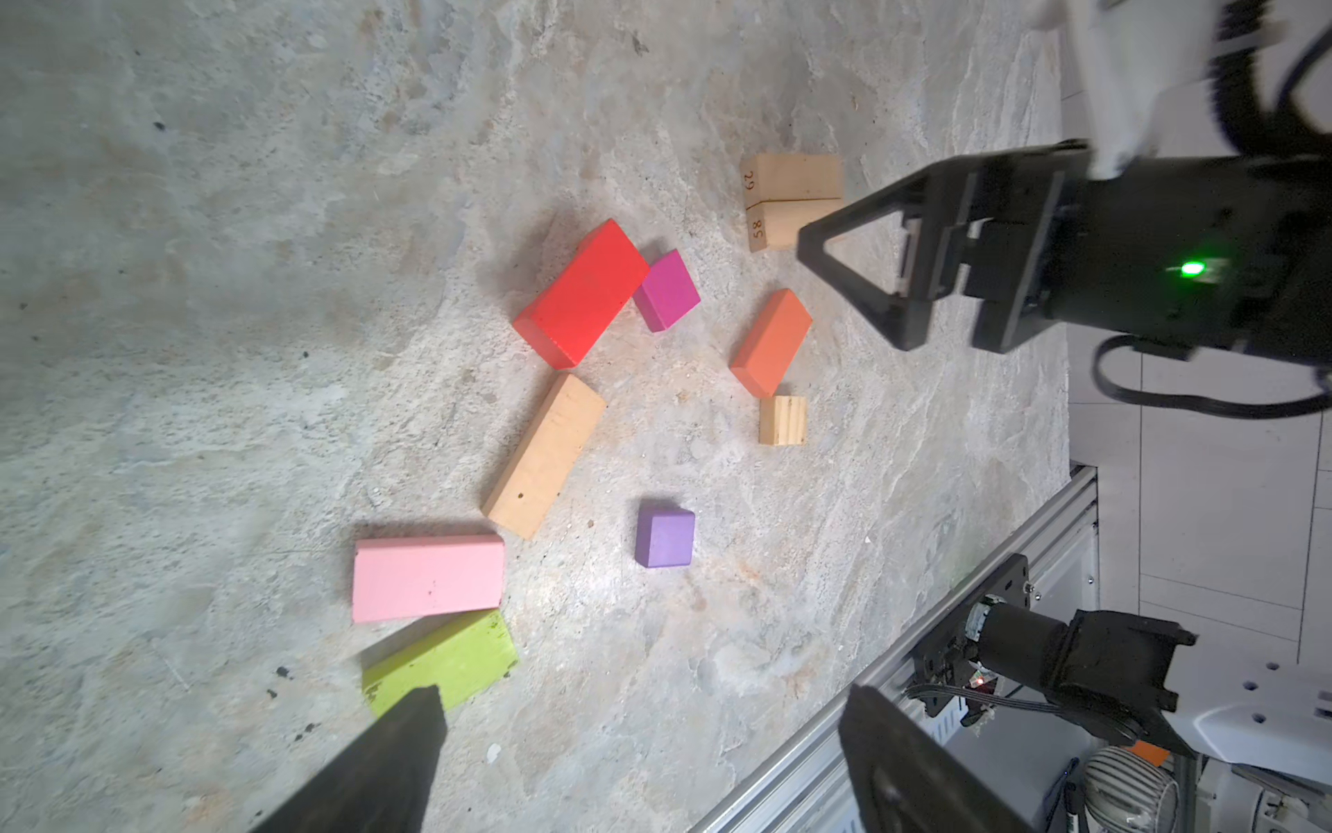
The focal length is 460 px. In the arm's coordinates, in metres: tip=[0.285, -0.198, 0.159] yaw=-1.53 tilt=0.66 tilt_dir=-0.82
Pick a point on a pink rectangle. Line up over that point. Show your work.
Pink rectangle: at (413, 577)
Where the gripper would land: (485, 549)
Error right in the picture ≈ -0.029 m
Error up in the picture ≈ -0.007 m
Picture right, in the arm's axes = (cos(yaw), sin(yaw)) = (cos(-1.53), sin(-1.53)) = (0.041, -0.999)
Picture up, in the arm's axes = (-sin(yaw), cos(yaw)) = (0.999, 0.041)
Move = error right × picture right + error up × picture up = -0.029 × (0.041, -0.999) + (-0.007) × (0.999, 0.041) = (-0.008, 0.029) m
New position = tip + move = (0.285, -0.198) + (-0.008, 0.029) = (0.277, -0.169) m
Distance to move = √((-0.008)² + 0.029²) = 0.030 m
Lined up before moving (within 0.02 m)? 0.030 ≥ 0.02, so no
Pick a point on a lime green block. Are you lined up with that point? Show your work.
Lime green block: at (465, 654)
Where the gripper would land: (485, 549)
Error right in the picture ≈ -0.010 m
Error up in the picture ≈ -0.045 m
Picture right, in the arm's axes = (cos(yaw), sin(yaw)) = (cos(-1.53), sin(-1.53)) = (0.041, -0.999)
Picture up, in the arm's axes = (-sin(yaw), cos(yaw)) = (0.999, 0.041)
Move = error right × picture right + error up × picture up = -0.010 × (0.041, -0.999) + (-0.045) × (0.999, 0.041) = (-0.045, 0.008) m
New position = tip + move = (0.285, -0.198) + (-0.045, 0.008) = (0.240, -0.190) m
Distance to move = √((-0.045)² + 0.008²) = 0.046 m
Lined up (within 0.02 m)? 0.046 ≥ 0.02, so no
